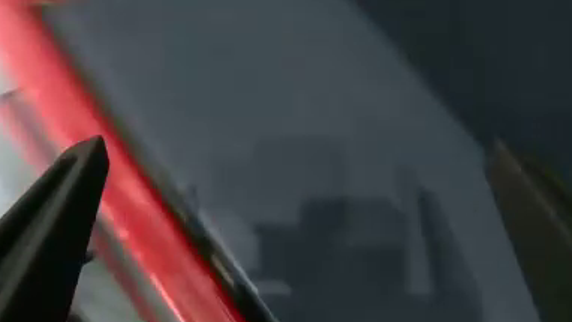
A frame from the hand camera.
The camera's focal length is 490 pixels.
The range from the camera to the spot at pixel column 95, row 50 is 23 centimeters.
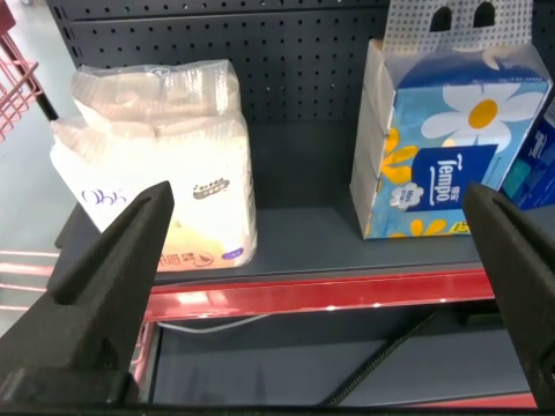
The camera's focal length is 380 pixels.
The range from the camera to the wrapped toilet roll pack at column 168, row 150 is 31 centimeters.
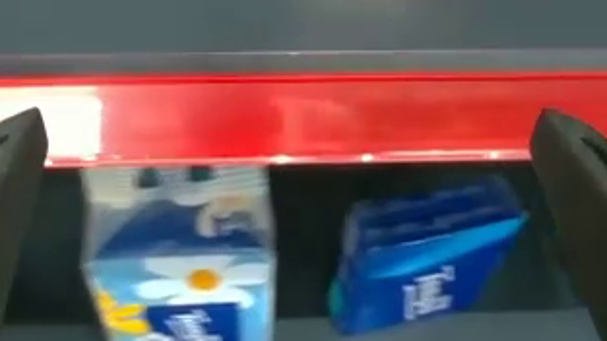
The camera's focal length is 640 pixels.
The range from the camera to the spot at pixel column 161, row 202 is 44 centimeters.
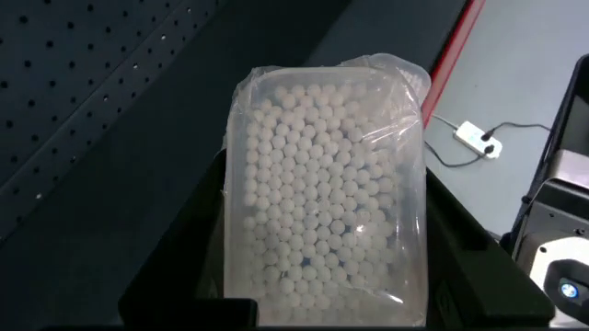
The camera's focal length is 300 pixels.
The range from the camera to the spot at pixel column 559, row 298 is 37 centimeters.
